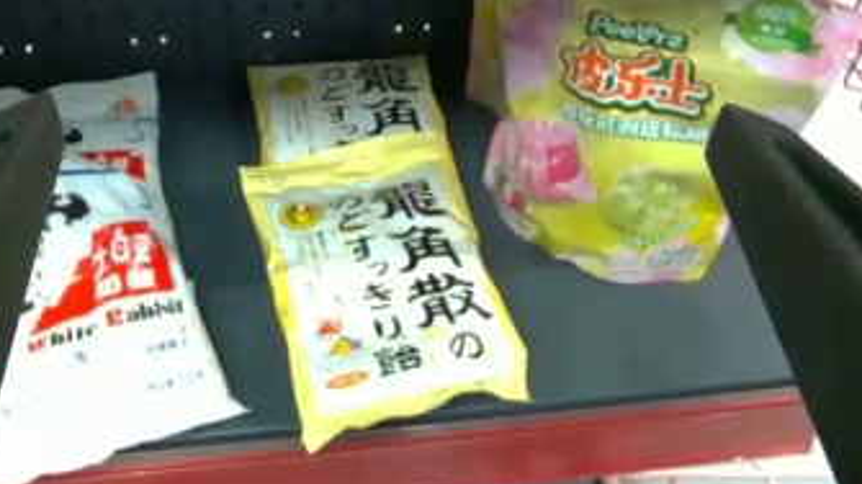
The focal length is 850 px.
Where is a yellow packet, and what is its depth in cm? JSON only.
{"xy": [400, 335], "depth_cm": 45.3}
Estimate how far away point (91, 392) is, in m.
0.413
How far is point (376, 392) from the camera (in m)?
0.429
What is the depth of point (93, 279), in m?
0.440
